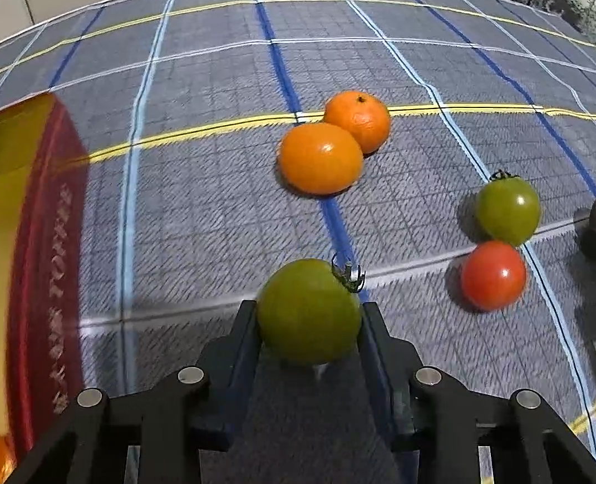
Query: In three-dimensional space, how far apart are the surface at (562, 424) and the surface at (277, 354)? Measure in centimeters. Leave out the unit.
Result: 8.7
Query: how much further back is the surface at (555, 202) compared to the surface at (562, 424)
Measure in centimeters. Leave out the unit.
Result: 12.4
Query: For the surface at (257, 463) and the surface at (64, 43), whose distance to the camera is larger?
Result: surface at (64, 43)
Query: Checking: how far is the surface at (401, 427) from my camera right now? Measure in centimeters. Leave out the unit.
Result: 6.4
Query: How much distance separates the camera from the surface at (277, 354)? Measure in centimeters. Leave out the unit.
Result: 10.8
